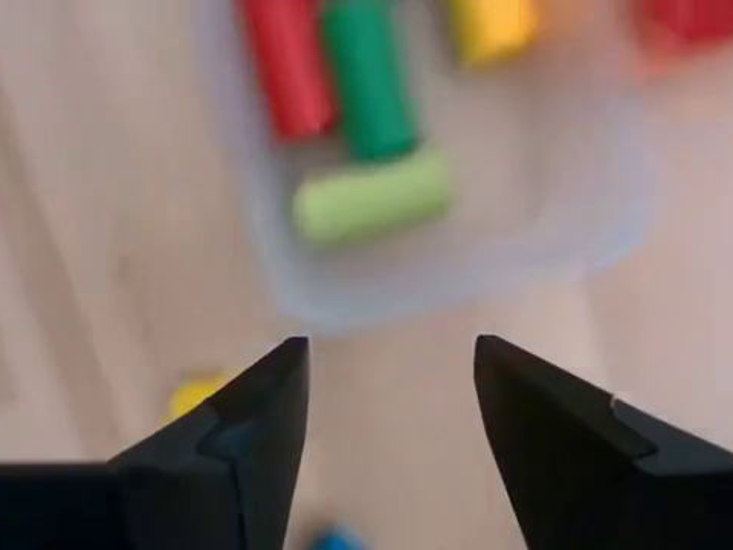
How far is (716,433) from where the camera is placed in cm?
23.5

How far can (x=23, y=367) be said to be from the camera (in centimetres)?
25.0

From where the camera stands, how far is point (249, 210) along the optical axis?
22.7 cm

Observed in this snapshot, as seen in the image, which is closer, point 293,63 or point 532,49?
point 293,63

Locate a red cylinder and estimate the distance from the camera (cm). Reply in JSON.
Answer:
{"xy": [284, 64], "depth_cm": 18.8}

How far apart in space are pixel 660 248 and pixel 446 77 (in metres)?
0.121

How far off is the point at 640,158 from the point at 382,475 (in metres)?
0.189

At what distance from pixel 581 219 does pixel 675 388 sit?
0.301 ft

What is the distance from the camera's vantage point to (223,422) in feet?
0.213

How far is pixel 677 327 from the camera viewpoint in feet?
0.749

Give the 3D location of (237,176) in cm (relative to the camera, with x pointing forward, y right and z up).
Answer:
(22.5, -5.9, 4.5)

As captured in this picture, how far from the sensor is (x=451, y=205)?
0.662ft

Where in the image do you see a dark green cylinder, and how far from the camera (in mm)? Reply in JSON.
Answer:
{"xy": [370, 80], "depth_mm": 187}

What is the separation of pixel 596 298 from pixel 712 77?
0.103m

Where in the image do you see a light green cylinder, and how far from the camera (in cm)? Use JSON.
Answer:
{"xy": [373, 194], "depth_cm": 19.6}

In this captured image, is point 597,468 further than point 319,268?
No

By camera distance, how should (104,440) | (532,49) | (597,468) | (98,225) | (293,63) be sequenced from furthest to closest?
1. (104,440)
2. (98,225)
3. (532,49)
4. (293,63)
5. (597,468)

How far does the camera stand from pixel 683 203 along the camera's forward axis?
220 mm

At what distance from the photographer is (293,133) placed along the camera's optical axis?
0.194 meters

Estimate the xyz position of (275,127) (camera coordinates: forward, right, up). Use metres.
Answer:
(0.195, -0.036, 0.059)
